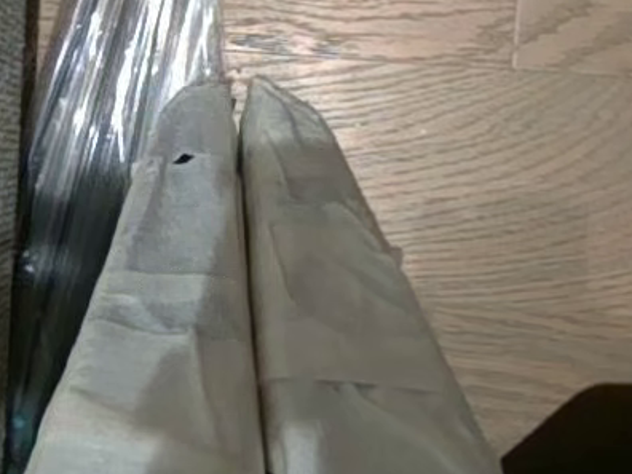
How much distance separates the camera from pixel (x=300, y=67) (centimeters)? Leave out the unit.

59.2

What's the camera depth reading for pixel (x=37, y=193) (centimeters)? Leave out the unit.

53.5

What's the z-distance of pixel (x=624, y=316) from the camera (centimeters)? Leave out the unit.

62.7

